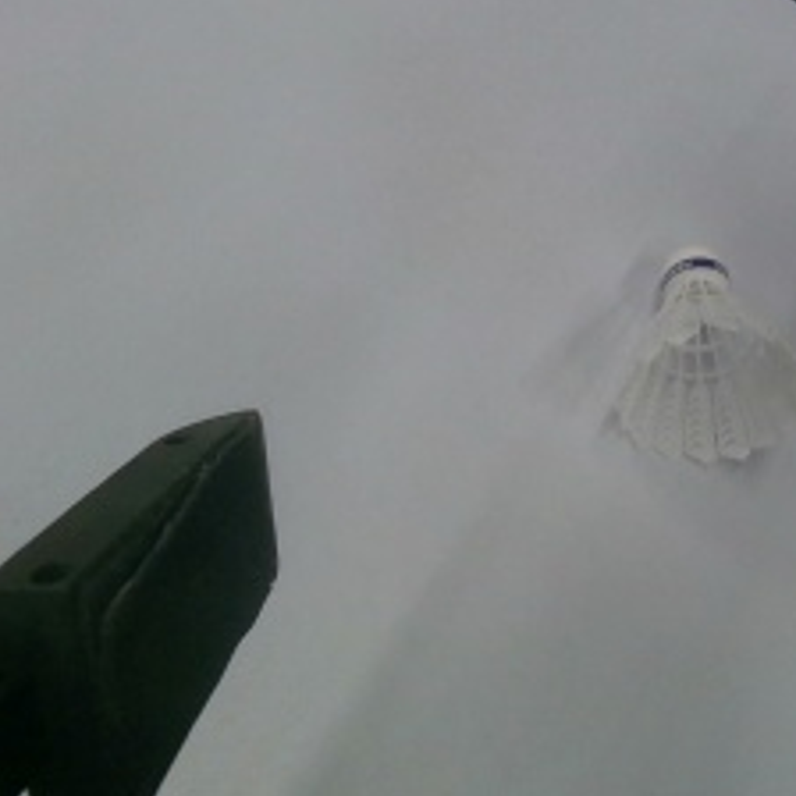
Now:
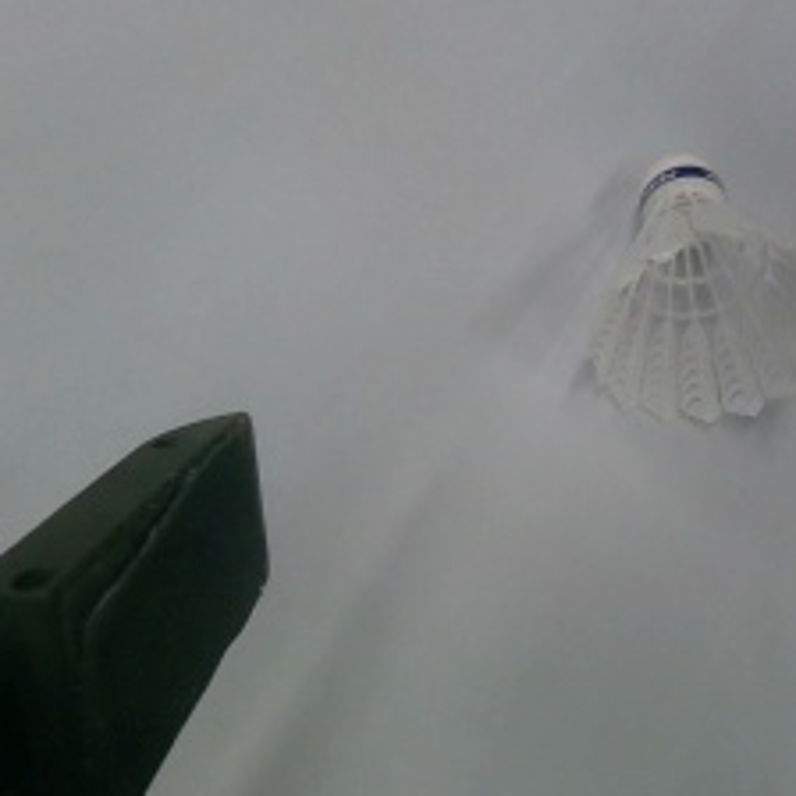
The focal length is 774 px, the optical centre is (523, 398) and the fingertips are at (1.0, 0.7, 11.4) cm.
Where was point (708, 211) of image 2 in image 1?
[714, 301]
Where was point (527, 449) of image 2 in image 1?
[563, 479]
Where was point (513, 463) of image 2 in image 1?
[552, 489]
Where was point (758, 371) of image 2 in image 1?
[748, 424]
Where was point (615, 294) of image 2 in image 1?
[638, 357]
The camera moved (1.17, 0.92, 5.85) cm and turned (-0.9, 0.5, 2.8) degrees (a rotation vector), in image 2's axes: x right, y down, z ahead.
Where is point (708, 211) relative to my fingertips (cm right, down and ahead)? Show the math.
Match in image 1: (714, 301)
Lens distortion: small
With the camera's turn undone = (714, 301) rotated by (0.9, -0.5, -2.8) degrees = (702, 280)
Shift in y = 280 − 211 = 69 px
Pixels from centre = 280 − 398 = -118 px
Depth = (focal length × move down − pixels from centre × move ahead) ÷ shift = (774 × 0.92 − (-118) × 5.85) ÷ 69 = (712.08 − (-690.3)) ÷ 69 = 1402.38 ÷ 69 = 20.3 cm
Right of the camera = (x − centre x) × depth ÷ focal length = (708 − 523) × 20.3 ÷ 774 = 4.9 cm
Down from the camera = (y − centre y) × depth ÷ focal length = (211 − 398) × 20.3 ÷ 774 = -4.9 cm
From the fingertips = (right, down, depth) − fingertips = (4.9, -4.9, 20.3) − (1.0, 0.7, 11.4) = (3.9, -5.6, 8.9) cm
If I closed now, would that point be between the fingertips? no
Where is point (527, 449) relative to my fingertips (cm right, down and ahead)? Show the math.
Match in image 1: (563, 479)
Lens distortion: small
With the camera's turn undone = (563, 479) rotated by (0.9, -0.5, -2.8) degrees = (560, 465)
Shift in x = 560 − 527 = 33 px
Pixels from centre = 560 − 523 = 37 px
Depth = (focal length × move right − pixels from centre × move ahead) ÷ shift = (774 × 1.17 − 37 × 5.85) ÷ 33 = (905.58 − 216.45) ÷ 33 = 689.13 ÷ 33 = 20.9 cm
Right of the camera = (x − centre x) × depth ÷ focal length = (527 − 523) × 20.9 ÷ 774 = 0.1 cm
Down from the camera = (y − centre y) × depth ÷ focal length = (449 − 398) × 20.9 ÷ 774 = 1.4 cm
From the fingertips = (right, down, depth) − fingertips = (0.1, 1.4, 20.9) − (1.0, 0.7, 11.4) = (-0.9, 0.7, 9.5) cm
If I closed now, would that point be between the fingertips? no
